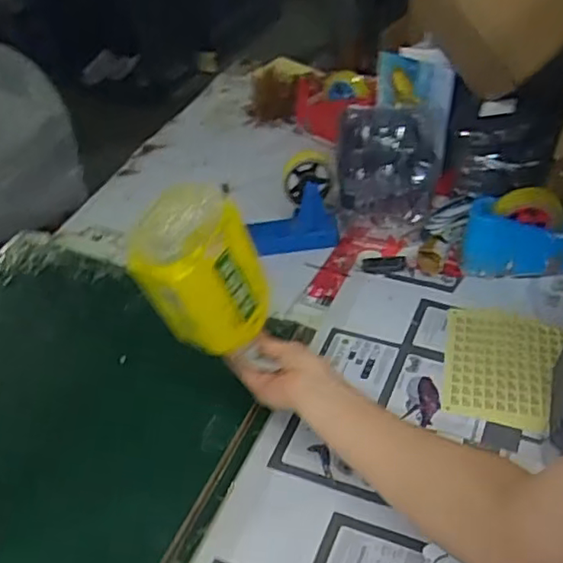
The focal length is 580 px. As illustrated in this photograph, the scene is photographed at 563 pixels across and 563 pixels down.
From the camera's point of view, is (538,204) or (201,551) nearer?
(201,551)

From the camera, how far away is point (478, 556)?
0.390 m

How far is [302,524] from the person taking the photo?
0.659 m

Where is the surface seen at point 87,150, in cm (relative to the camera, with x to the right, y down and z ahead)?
(-65.8, -41.2, 211.8)

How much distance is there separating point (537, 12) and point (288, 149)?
1.722 ft

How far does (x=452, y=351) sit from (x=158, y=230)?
50.8cm

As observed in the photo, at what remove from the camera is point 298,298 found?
970mm

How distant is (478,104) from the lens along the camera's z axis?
41.70 inches

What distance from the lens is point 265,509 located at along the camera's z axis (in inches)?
26.59

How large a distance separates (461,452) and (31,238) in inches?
36.54

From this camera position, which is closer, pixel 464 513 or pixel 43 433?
pixel 464 513

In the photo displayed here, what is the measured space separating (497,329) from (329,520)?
1.330ft

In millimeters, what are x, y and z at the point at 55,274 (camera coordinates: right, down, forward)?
(-398, -3, 1049)

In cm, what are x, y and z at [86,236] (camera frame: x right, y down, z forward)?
(-35.6, -7.1, 110.7)

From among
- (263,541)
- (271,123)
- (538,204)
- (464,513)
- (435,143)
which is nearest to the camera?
(464,513)

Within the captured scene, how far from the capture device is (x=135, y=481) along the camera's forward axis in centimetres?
75.2

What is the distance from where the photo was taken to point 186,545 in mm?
637

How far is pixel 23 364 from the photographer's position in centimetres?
87.7

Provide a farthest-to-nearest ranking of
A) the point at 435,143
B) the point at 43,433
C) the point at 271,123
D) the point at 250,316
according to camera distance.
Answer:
1. the point at 271,123
2. the point at 435,143
3. the point at 43,433
4. the point at 250,316

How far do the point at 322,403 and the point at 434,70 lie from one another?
2.442 feet

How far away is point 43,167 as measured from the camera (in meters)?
1.594

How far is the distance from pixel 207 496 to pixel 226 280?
0.314 metres

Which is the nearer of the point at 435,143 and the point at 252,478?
the point at 252,478
